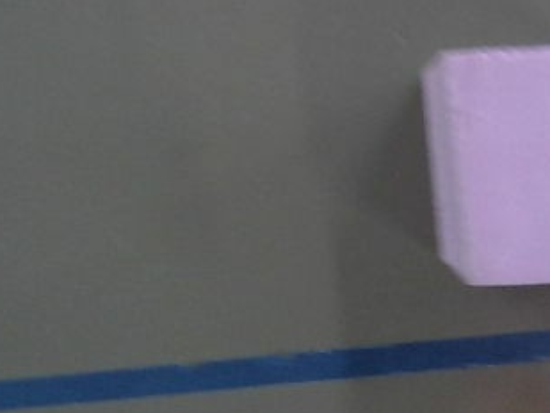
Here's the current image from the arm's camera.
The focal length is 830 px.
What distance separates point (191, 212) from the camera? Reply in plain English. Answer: From where the picture was taken, point (191, 212) is about 28.3 cm away.
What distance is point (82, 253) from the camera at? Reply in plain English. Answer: The scene depth at point (82, 253) is 28.7 cm.
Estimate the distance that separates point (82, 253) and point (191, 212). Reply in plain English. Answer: The 3D distance between point (82, 253) and point (191, 212) comes to 3.9 cm.
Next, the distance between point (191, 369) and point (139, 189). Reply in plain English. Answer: Between point (191, 369) and point (139, 189), the distance is 6.3 cm.
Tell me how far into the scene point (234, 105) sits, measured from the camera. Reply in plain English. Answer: From the lens, point (234, 105) is about 28.0 cm away.
